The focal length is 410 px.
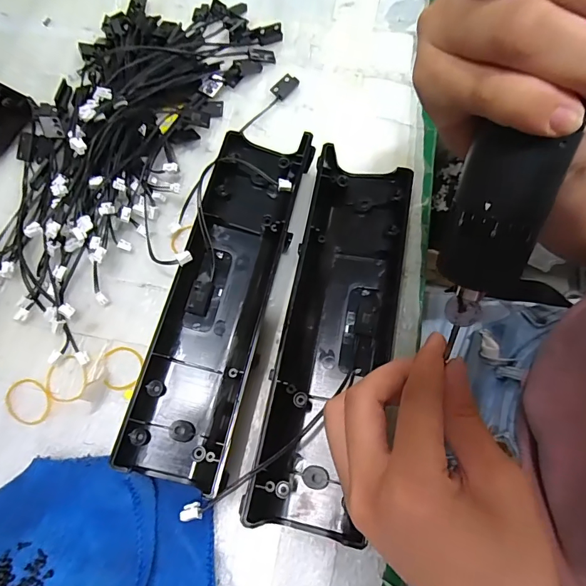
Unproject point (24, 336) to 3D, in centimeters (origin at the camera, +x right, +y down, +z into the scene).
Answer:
(-18.9, 3.1, 28.9)

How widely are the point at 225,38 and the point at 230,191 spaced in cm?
16.1

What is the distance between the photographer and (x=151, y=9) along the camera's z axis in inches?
15.56

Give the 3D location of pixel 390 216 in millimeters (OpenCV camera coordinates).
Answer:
(71, -55, 299)

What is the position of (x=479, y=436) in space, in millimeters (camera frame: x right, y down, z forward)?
(81, 62, 179)

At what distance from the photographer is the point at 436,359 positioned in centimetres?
19.4

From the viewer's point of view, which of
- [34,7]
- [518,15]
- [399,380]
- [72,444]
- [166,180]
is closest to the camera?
[518,15]

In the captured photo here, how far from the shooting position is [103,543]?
24.1 centimetres

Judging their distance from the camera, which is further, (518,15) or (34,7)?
(34,7)

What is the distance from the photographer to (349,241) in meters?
0.304

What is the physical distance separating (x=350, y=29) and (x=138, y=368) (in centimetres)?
34.7

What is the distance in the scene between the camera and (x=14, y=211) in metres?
0.319

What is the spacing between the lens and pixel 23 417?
264 mm

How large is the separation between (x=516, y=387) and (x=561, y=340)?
0.091 m

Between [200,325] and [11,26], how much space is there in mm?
365

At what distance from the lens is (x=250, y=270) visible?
0.302m

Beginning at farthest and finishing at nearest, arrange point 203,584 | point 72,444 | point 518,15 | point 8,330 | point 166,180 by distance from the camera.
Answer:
point 166,180 → point 8,330 → point 72,444 → point 203,584 → point 518,15

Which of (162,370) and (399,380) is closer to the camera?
(399,380)

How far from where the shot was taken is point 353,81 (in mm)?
362

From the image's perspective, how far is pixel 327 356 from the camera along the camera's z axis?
276mm

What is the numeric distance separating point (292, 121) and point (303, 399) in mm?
232

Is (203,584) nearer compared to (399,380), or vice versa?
(399,380)

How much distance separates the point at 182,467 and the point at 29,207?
23.1cm
